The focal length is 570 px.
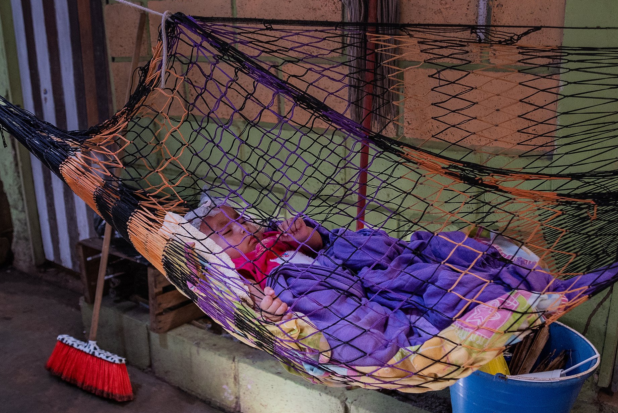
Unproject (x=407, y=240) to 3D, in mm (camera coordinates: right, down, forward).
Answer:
(297, 102, 1720)

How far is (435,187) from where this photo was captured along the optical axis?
171 centimetres

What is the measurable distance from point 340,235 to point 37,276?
250cm

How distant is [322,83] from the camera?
1.90 m

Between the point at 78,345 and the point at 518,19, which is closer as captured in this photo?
the point at 518,19

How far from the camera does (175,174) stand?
2.41 meters

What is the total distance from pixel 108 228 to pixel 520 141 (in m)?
1.40

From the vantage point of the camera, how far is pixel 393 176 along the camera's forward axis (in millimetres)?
1785

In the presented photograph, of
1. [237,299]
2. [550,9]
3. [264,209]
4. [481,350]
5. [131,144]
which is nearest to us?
[481,350]

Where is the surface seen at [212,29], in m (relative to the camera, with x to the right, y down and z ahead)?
(-0.24, -0.44, 1.43)

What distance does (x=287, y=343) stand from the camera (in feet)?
3.77

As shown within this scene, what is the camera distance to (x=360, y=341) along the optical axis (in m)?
1.14

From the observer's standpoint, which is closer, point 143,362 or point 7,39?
point 143,362

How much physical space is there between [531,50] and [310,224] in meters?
0.75

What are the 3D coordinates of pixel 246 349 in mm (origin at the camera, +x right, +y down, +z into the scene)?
(-218, 502, 1975)

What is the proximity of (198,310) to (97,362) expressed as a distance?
0.42m

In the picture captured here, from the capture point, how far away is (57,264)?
3138 millimetres

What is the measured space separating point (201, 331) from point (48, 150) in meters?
0.95

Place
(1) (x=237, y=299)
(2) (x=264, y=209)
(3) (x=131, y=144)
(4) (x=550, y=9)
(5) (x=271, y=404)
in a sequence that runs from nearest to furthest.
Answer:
(1) (x=237, y=299)
(4) (x=550, y=9)
(5) (x=271, y=404)
(2) (x=264, y=209)
(3) (x=131, y=144)

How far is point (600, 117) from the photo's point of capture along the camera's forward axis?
146cm

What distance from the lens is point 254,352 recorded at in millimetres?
1955

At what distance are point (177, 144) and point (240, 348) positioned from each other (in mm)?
927

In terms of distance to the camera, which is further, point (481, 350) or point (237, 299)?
point (237, 299)
